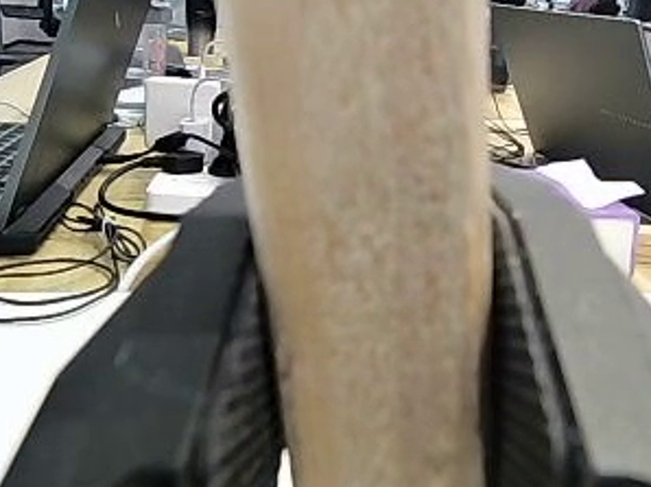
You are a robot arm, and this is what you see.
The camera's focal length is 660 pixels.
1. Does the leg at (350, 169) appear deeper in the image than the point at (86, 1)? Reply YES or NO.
NO
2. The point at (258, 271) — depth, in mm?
69
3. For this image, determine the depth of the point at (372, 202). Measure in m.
0.062
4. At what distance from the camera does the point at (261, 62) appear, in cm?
5.9
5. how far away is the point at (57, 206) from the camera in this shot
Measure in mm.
542
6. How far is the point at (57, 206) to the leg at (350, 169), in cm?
52.5
